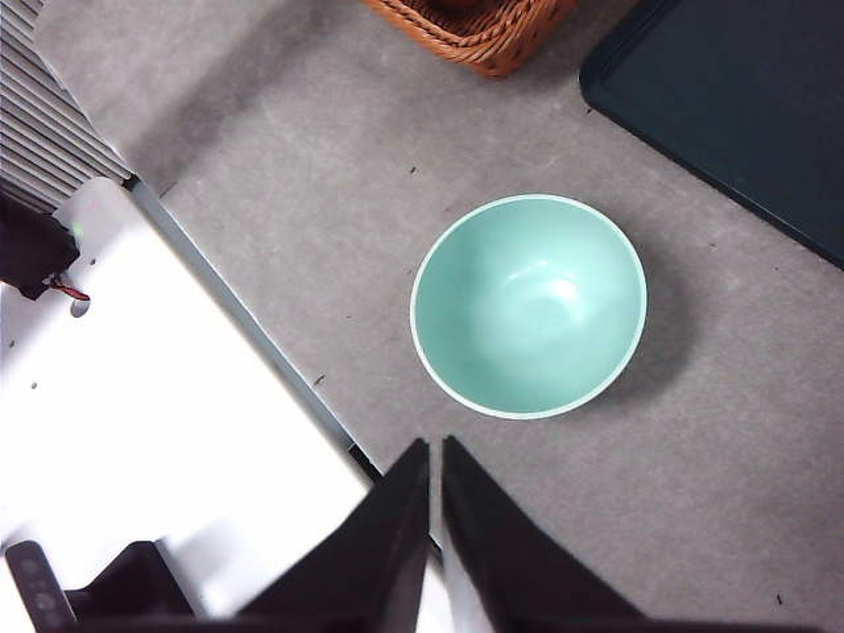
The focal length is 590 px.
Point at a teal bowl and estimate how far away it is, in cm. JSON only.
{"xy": [528, 307], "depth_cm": 35.7}
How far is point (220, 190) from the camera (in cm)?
46.4
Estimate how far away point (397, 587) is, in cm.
8.1
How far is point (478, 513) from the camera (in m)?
0.089
